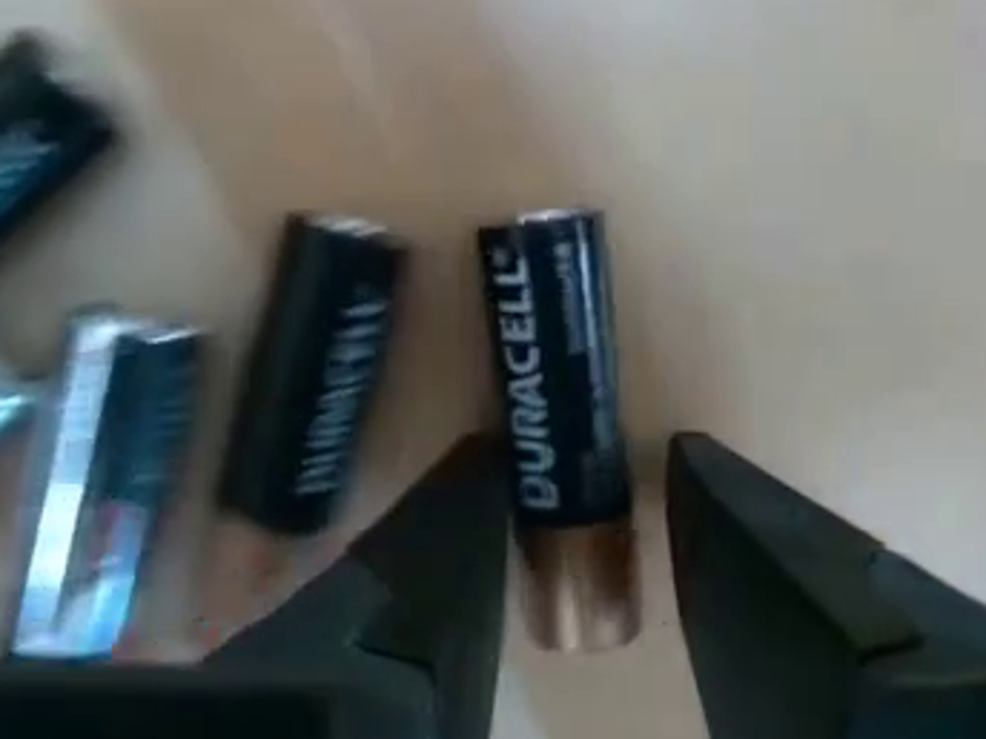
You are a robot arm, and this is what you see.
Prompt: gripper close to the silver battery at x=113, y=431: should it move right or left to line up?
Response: left

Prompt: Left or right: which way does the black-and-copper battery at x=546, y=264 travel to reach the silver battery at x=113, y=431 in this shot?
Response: left

